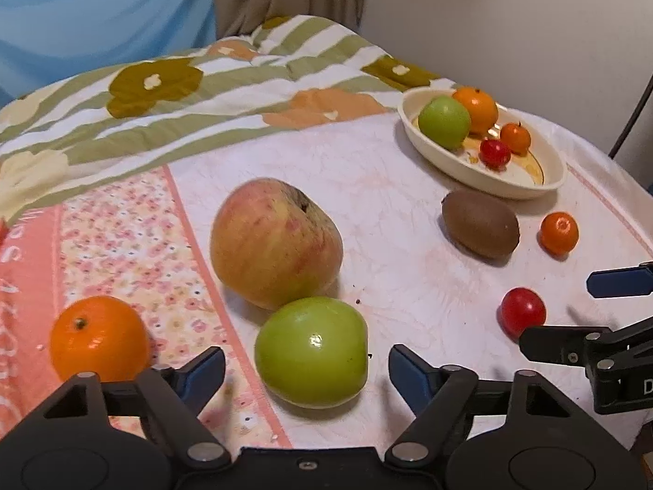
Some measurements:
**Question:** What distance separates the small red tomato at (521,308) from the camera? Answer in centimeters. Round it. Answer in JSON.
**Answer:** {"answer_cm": 19}

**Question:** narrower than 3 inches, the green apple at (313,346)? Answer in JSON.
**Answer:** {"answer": true}

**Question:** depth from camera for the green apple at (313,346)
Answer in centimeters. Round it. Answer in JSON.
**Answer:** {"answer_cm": 15}

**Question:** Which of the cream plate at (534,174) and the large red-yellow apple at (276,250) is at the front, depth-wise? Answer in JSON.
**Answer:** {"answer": "large red-yellow apple"}

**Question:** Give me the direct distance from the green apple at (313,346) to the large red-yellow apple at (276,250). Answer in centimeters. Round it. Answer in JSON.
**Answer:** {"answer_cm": 5}

